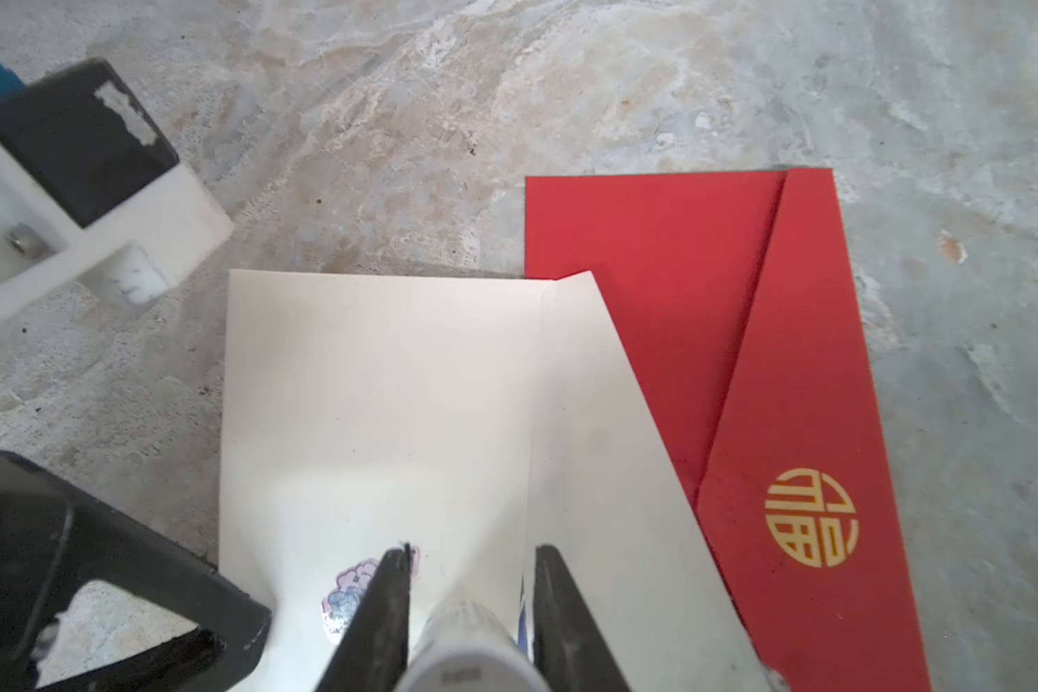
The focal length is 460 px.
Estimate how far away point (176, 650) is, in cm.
12.5
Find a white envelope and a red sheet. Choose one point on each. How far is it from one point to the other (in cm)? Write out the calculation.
White envelope: pixel (440, 418), depth ≈ 15.7 cm
Red sheet: pixel (717, 256), depth ≈ 16.9 cm
Difference across the image ≈ 11.3 cm
Depth difference = 16.9 − 15.7 = 1.2 cm
Distance = √(difference across the image² + depth difference²) = √(11.3² + 1.2²) = 11.4 cm
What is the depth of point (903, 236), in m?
0.166
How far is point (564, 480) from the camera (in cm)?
15.0
